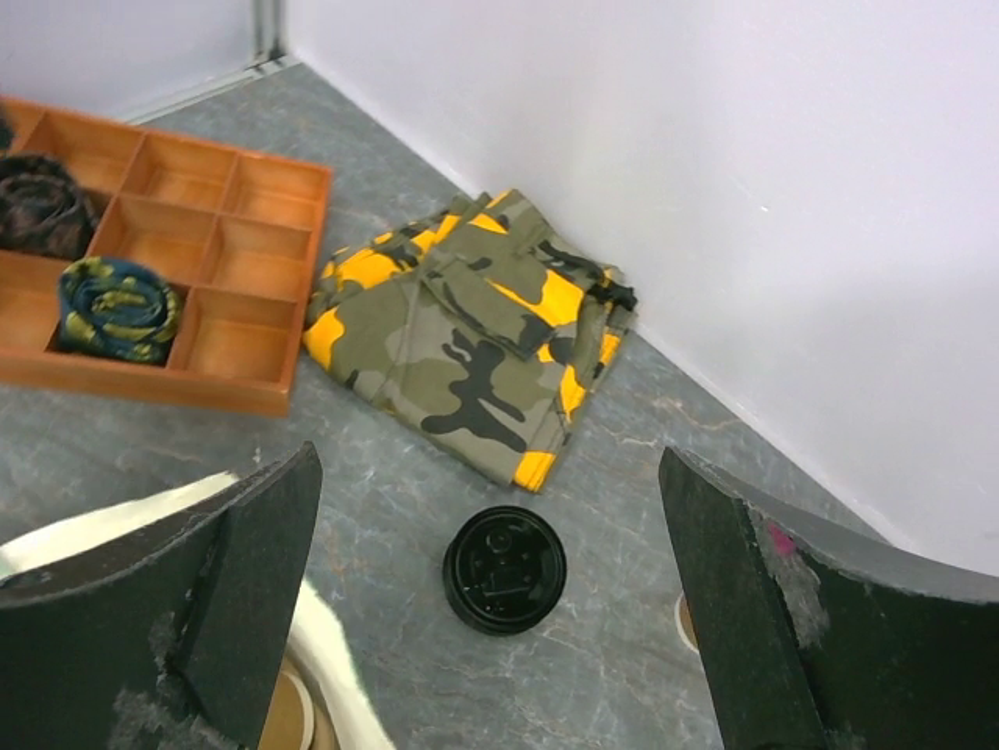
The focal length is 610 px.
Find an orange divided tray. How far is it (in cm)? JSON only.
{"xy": [223, 219], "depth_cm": 55.5}
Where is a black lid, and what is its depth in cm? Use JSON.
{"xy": [504, 561], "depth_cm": 47.1}
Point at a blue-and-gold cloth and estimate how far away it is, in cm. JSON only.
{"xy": [119, 311], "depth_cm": 46.7}
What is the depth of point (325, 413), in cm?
53.2
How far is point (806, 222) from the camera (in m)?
0.52
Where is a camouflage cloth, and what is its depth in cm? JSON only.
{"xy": [465, 324], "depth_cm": 57.6}
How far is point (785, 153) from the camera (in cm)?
50.2
